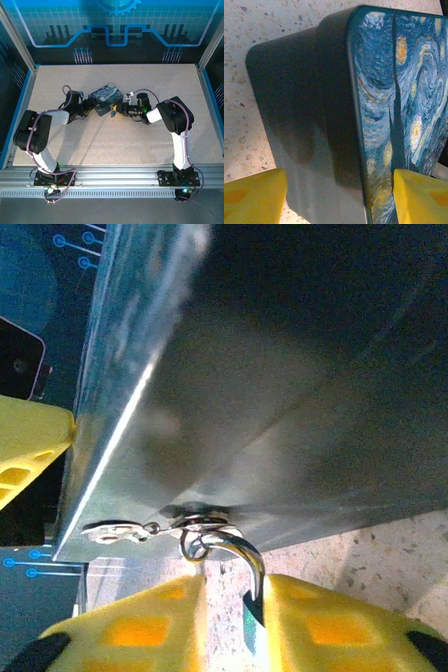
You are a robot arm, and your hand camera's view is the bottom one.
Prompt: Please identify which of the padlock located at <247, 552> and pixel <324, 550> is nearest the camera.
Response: the padlock located at <247, 552>

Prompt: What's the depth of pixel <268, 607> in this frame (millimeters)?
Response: approx. 83 millimeters

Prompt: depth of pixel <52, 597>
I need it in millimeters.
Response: approx. 704 millimeters

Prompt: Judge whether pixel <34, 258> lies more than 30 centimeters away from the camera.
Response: yep

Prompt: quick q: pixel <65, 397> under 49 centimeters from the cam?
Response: nope

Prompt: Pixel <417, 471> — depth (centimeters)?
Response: approx. 6.0 centimeters

